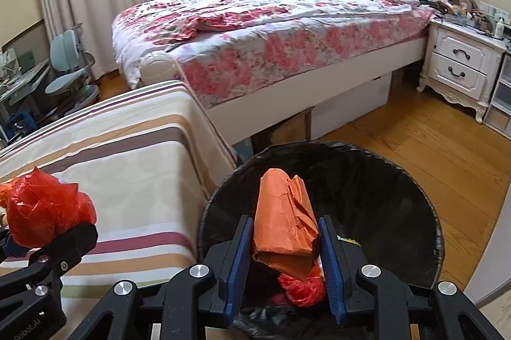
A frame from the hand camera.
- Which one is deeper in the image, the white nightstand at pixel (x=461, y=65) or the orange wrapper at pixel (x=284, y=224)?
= white nightstand
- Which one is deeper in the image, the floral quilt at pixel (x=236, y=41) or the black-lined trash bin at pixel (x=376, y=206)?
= floral quilt
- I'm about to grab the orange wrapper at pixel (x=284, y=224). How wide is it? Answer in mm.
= 28
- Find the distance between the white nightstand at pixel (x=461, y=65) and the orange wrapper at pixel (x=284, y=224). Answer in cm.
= 172.0
